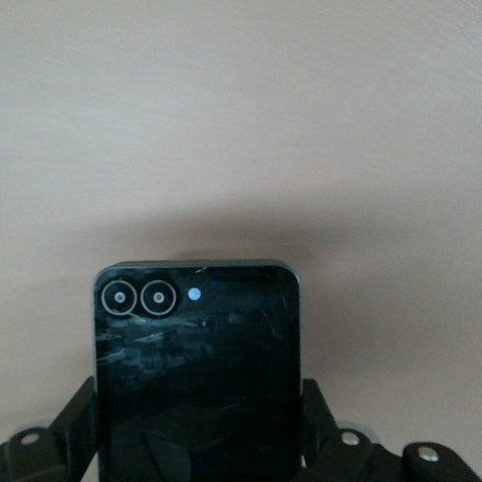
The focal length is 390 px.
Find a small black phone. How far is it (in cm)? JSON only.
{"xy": [197, 338], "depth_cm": 13.1}
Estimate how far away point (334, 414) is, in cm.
22.6
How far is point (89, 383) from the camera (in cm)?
14.7
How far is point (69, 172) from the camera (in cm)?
19.3
